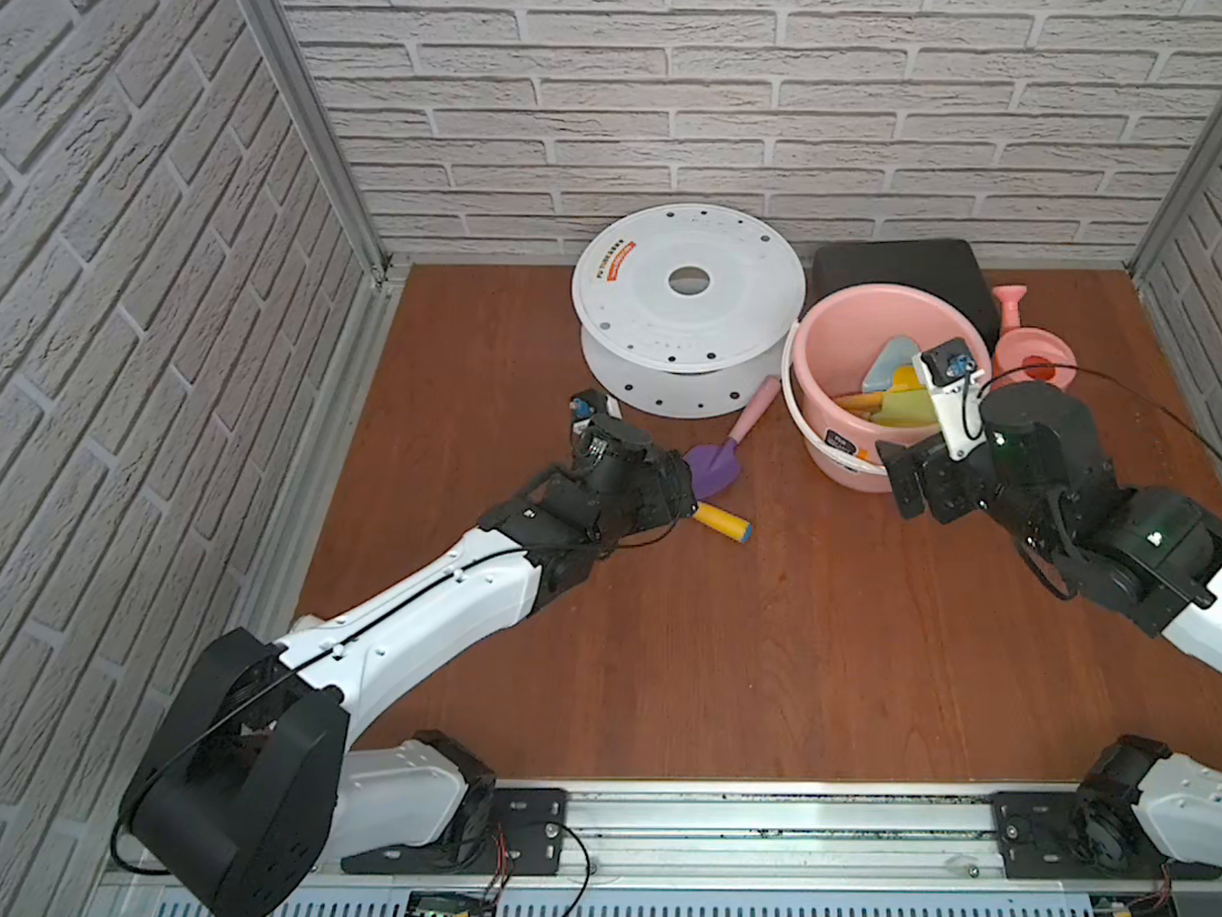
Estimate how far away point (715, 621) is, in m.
0.890
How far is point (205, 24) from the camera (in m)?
0.859
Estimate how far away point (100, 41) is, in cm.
70.3
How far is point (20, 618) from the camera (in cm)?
63.4
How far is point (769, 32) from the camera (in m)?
0.976
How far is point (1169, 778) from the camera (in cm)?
63.7
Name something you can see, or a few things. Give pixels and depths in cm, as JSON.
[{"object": "white cable spool", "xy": [682, 312], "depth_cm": 104.6}, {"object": "black tool case", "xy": [957, 257], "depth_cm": 117.7}]
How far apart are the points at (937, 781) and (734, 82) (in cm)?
82.8
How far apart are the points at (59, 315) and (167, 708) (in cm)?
42.1
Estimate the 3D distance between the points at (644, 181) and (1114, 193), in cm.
68.0
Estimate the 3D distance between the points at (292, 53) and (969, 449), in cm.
91.0
